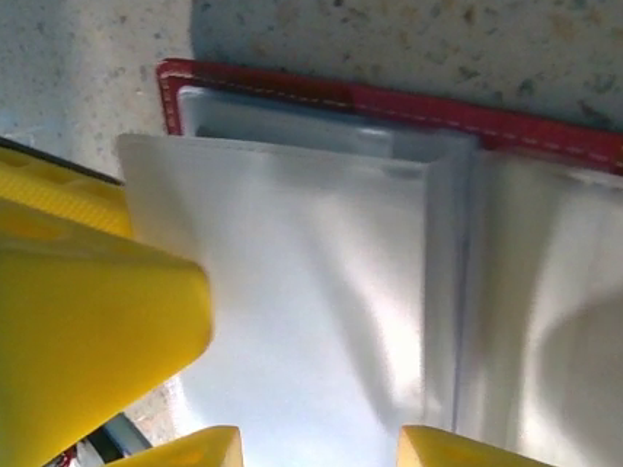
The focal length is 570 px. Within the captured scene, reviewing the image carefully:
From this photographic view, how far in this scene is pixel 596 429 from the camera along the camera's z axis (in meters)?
0.077

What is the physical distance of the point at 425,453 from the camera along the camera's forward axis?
0.255ft

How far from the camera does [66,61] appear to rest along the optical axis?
0.188 meters

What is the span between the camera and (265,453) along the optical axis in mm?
126

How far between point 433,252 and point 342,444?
0.048 m

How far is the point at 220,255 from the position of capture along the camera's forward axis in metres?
0.106

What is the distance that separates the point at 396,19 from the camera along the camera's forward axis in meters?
0.084

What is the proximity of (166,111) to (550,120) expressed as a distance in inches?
3.95

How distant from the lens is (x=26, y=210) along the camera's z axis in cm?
8.8

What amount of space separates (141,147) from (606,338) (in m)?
0.082

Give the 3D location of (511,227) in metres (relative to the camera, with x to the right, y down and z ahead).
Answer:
(0.027, -0.001, 0.077)

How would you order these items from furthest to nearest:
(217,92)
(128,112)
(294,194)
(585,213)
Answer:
(128,112)
(217,92)
(294,194)
(585,213)

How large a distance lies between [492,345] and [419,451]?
20 mm

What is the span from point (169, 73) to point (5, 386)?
88 millimetres

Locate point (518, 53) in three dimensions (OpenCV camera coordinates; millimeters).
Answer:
(26, -23, 71)

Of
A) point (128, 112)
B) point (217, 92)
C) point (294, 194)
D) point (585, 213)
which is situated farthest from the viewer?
point (128, 112)

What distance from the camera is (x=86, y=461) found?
0.378 m

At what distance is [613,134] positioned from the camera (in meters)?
0.065

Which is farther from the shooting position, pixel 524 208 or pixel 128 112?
pixel 128 112

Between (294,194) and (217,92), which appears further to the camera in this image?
(217,92)

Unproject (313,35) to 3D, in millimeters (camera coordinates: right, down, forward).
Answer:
(0, -34, 98)

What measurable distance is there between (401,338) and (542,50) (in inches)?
1.81
